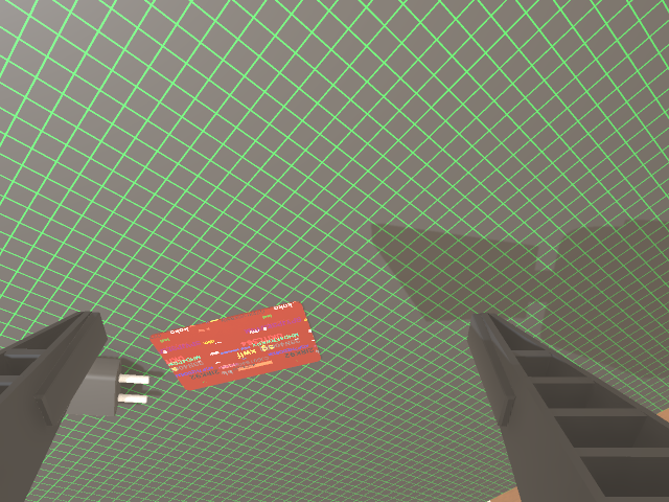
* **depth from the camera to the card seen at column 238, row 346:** 0.277 metres
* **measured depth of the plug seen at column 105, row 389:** 0.265 metres
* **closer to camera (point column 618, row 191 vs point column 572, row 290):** point column 618, row 191
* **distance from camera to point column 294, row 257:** 0.241 metres
